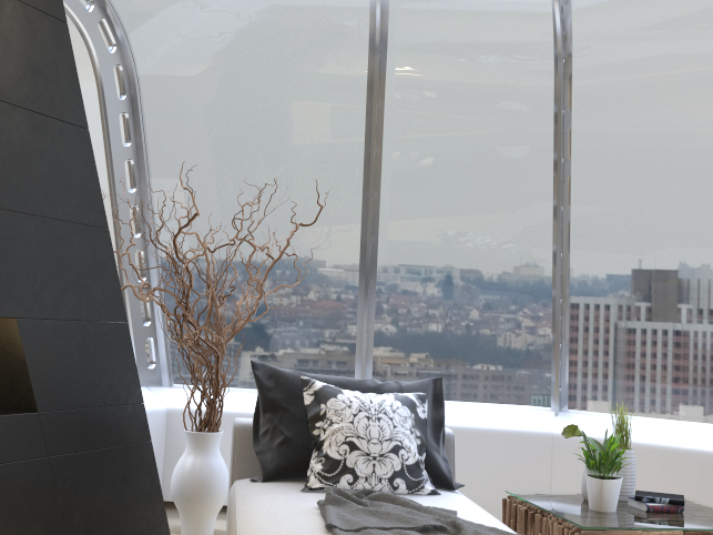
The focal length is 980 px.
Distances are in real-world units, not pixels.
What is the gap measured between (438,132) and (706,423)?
7.89 ft

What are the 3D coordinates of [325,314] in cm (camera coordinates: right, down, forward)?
(-21, 31, 653)

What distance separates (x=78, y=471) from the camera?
176 inches

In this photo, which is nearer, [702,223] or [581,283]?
[702,223]

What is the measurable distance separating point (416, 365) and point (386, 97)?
5.85ft

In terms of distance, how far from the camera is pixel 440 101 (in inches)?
243

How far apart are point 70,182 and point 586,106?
10.6 feet

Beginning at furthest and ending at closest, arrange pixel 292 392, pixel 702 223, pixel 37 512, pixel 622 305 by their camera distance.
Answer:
pixel 622 305 → pixel 702 223 → pixel 292 392 → pixel 37 512

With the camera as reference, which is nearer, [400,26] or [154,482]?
[154,482]

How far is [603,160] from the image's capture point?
6053 mm

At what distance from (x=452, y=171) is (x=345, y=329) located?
1.26 meters

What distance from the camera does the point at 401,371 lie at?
659cm

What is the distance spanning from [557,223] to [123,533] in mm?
3072

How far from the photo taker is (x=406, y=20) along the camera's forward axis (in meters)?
5.91

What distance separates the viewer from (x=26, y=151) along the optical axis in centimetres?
407

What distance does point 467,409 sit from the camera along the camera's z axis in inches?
250

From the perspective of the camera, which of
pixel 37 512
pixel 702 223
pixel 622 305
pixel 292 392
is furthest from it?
pixel 622 305

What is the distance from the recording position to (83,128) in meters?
4.43

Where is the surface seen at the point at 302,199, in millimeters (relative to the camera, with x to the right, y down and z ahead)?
(-353, -443, 6366)

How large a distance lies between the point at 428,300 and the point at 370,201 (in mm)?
842

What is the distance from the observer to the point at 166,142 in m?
6.33

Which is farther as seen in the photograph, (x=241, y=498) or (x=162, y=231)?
(x=162, y=231)

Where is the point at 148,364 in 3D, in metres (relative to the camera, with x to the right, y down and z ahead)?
(-1.40, 0.65, 6.57)
